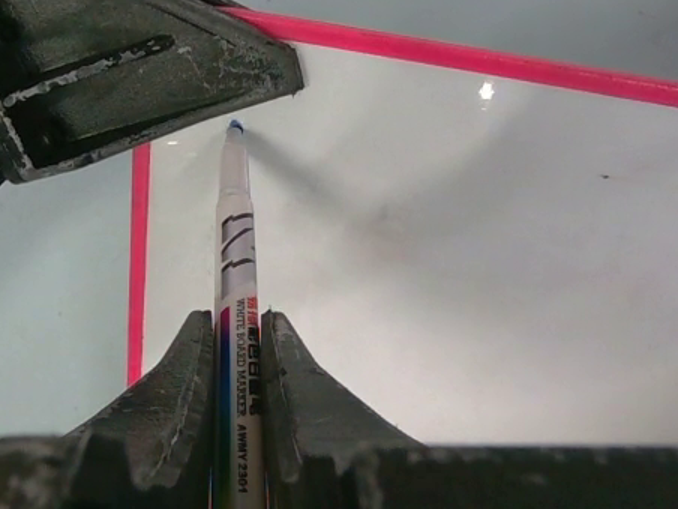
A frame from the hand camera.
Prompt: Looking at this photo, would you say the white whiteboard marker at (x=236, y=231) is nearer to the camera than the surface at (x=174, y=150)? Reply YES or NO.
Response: YES

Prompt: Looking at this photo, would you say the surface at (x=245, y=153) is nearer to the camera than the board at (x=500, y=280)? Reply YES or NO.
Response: YES

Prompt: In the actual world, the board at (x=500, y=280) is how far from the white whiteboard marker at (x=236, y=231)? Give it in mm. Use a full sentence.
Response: The board at (x=500, y=280) and the white whiteboard marker at (x=236, y=231) sit about 93 millimetres from each other.

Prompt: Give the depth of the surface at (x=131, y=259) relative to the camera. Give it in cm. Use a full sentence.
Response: Along the camera's viewing axis, the surface at (x=131, y=259) is 21.5 centimetres out.

